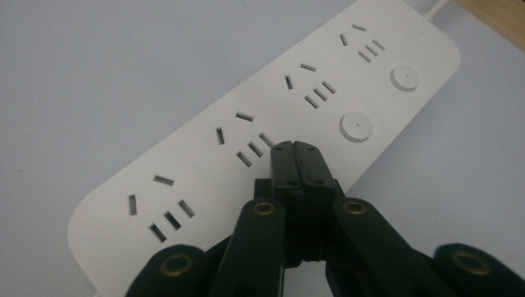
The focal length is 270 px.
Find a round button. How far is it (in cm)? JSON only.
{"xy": [357, 126], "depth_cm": 11.9}
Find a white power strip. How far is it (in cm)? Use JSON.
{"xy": [204, 149], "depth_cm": 10.8}
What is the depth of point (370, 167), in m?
0.151
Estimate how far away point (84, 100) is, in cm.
14.3
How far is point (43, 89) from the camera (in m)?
0.142
